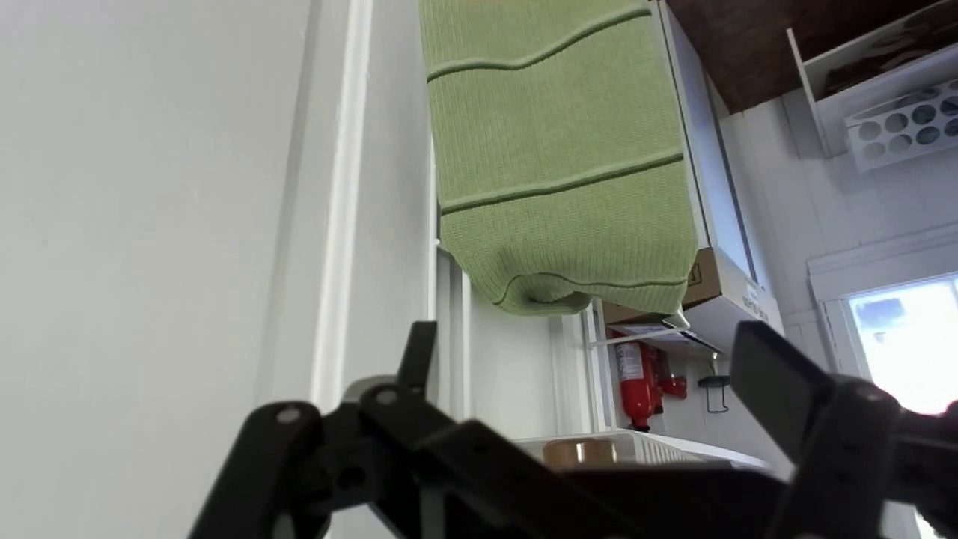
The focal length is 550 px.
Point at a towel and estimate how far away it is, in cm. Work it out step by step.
Location: (566, 229)
Edge pixels: (436, 166), (681, 144)
Size in the image = √((681 − 436)² + (166 − 144)²) = 246 px
Physical size ≈ 15.3 cm
Distance from the camera = focal length × physical size / size in the image = 550 × 15.3 / 246 = 34.2 cm
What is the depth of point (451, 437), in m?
0.09
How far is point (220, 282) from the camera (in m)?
0.25
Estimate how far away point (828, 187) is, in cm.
184.3
